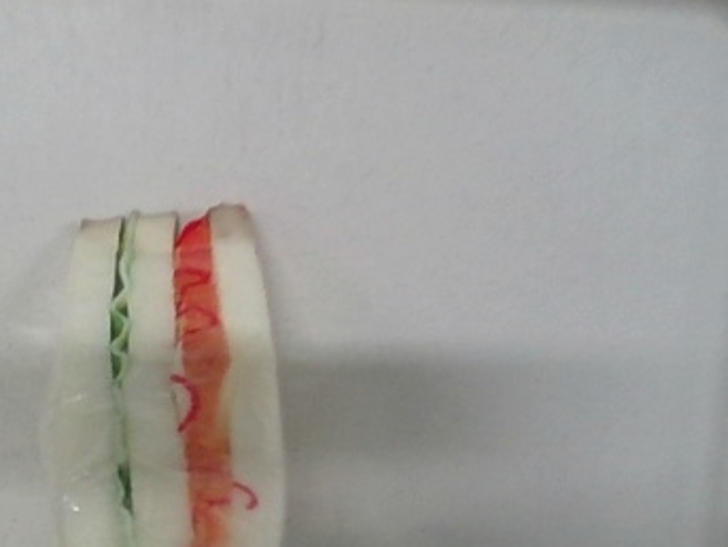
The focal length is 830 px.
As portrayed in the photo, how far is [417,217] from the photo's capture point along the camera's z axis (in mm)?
241

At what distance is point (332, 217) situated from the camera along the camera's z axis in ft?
0.769

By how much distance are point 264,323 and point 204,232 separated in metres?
0.034

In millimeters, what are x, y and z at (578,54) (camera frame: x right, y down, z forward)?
(59, -61, 249)

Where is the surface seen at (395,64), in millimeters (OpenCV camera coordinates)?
(8, -57, 236)

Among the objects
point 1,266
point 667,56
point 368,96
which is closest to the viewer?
point 1,266

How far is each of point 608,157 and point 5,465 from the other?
7.64 inches

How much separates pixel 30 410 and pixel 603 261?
172 millimetres

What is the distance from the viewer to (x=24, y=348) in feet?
0.707

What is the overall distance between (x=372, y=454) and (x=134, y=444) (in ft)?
0.297

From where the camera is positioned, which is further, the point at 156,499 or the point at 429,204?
the point at 429,204

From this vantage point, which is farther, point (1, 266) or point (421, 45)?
point (421, 45)

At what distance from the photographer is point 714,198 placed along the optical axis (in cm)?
26.3

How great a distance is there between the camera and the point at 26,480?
21.8 centimetres

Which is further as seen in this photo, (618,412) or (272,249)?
(618,412)

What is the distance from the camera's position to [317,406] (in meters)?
0.237

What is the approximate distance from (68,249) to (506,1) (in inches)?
5.44

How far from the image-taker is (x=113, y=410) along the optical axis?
174mm

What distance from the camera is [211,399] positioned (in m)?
0.179

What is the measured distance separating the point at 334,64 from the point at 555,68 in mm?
64

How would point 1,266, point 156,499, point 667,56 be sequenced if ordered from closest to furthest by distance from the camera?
point 156,499 → point 1,266 → point 667,56

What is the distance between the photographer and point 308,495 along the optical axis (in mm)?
238

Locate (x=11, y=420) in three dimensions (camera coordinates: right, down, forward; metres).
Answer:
(-0.098, 0.040, 0.216)
